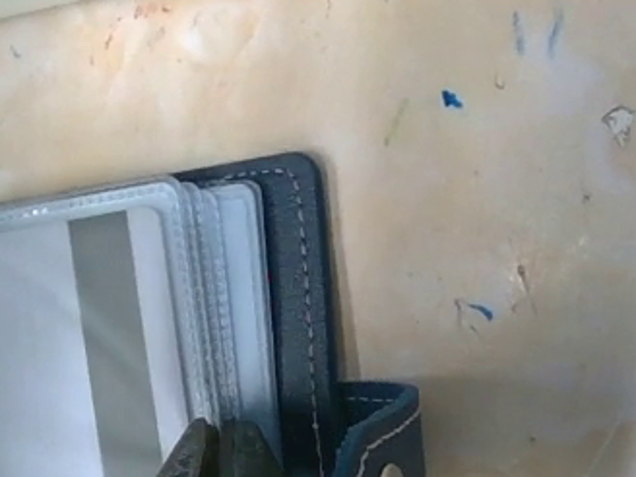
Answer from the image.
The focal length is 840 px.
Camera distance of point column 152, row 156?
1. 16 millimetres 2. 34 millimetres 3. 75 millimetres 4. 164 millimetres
4
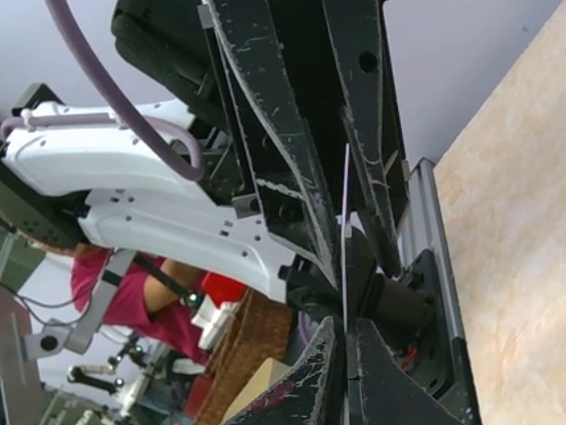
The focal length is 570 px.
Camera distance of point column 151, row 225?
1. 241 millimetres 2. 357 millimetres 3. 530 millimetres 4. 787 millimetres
3
